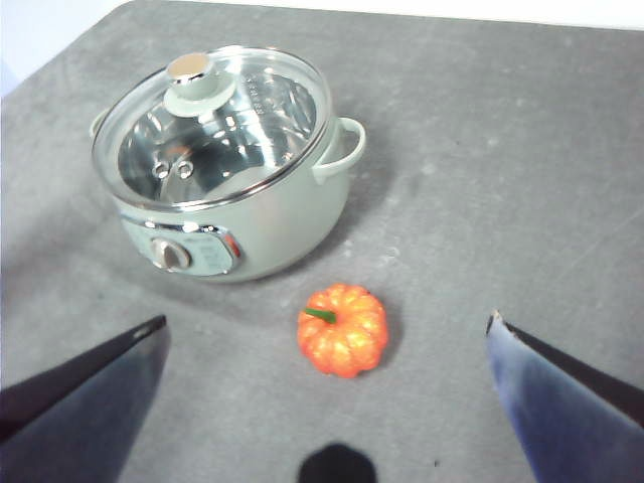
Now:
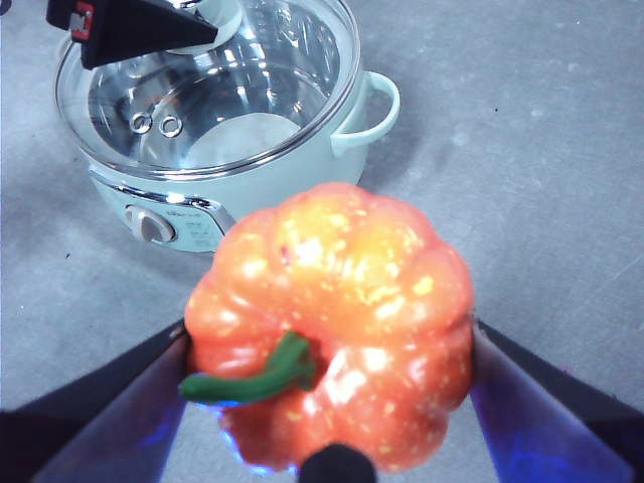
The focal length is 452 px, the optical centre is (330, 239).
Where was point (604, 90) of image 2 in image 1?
[548, 117]
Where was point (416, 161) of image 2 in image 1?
[393, 190]
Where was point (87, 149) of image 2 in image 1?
[118, 194]
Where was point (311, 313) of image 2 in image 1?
moved
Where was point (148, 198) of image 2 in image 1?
[169, 230]
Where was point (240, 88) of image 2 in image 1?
[241, 146]
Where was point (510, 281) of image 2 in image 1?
[481, 278]
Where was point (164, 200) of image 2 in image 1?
[181, 230]
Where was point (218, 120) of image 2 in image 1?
[224, 175]
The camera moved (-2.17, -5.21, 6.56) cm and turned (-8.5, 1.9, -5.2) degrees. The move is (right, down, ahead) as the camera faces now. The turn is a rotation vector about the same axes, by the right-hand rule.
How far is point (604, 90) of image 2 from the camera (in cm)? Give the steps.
Match in image 1: (548, 117)
Lens distortion: small
Without the rotation = (548, 117) rotated by (8.5, -1.9, 5.2) degrees = (554, 65)
Disparity in x = 554 - 604 = -50 px
Pixels from centre = 554 - 330 = 224 px
Depth = (focal length × move right - pixels from centre × move ahead) / disparity = (452 × (-2.17) - 224 × 6.56) / (-50) = (-980.84 - 1469.44) / (-50) = -2450.28 / (-50) = 49.0 cm
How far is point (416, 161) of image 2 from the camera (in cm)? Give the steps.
Match in image 1: (393, 190)
Lens distortion: small
Without the rotation = (393, 190) rotated by (8.5, -1.9, 5.2) degrees = (387, 126)
Disparity in y = 126 - 161 = -35 px
Pixels from centre = 126 - 239 = -113 px
Depth = (focal length × move down - pixels from centre × move ahead) / disparity = (452 × (-5.21) - (-113) × 6.56) / (-35) = (-2354.92 - (-741.28)) / (-35) = -1613.64 / (-35) = 46.1 cm
